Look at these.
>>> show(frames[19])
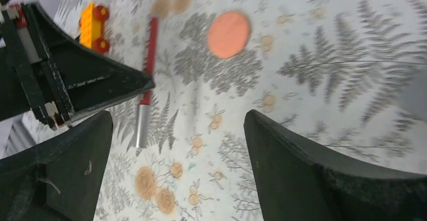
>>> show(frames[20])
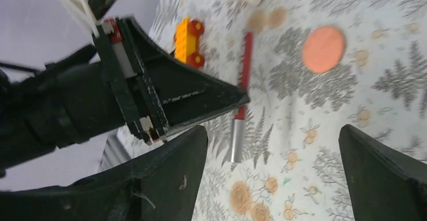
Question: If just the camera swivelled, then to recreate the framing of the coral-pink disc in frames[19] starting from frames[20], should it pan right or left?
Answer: Right

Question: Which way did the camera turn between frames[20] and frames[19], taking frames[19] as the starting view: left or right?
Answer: Left

